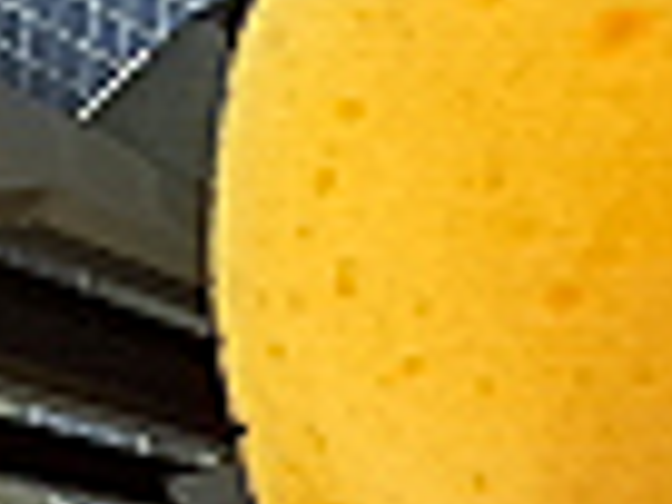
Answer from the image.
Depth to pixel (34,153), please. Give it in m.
0.228 m
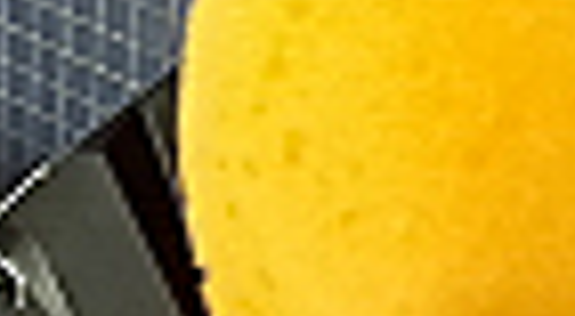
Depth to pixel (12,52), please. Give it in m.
0.988 m
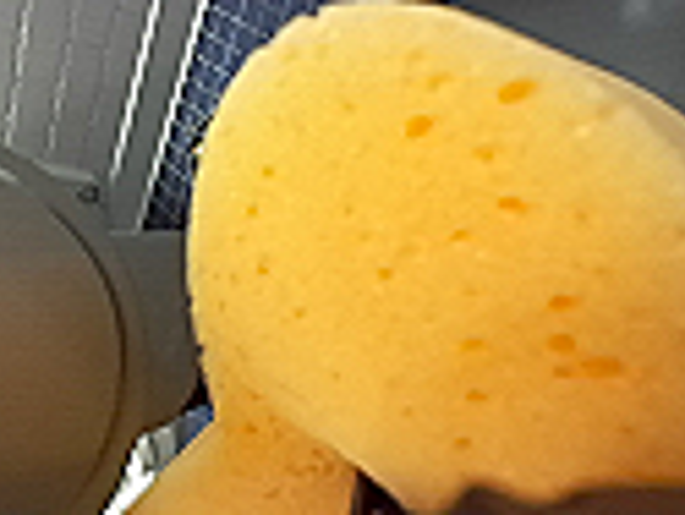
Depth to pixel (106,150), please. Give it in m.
1.194 m
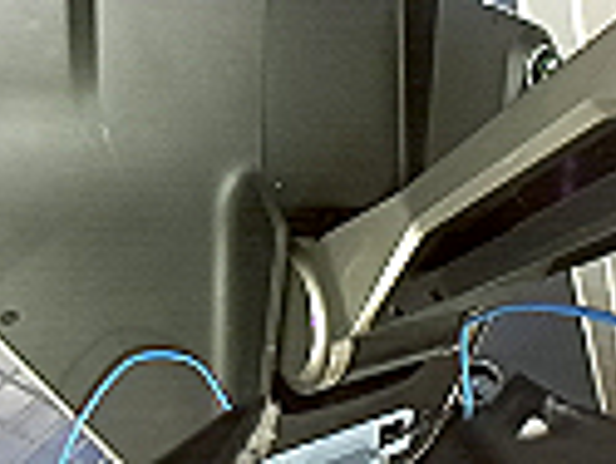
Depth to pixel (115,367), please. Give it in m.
0.327 m
